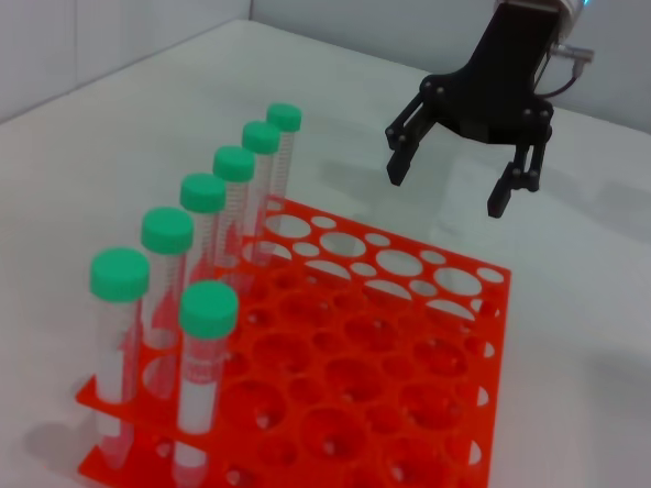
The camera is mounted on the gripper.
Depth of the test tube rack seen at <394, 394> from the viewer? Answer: 30.9 centimeters.
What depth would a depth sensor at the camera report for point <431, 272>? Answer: 39.1 centimeters.
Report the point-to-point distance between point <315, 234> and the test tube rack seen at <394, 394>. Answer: 12.9 centimeters.
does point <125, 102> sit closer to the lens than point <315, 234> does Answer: No.
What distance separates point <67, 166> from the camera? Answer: 51.5 centimeters.
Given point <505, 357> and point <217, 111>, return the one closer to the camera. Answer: Point <505, 357>.
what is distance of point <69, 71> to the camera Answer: 61.0 centimeters.
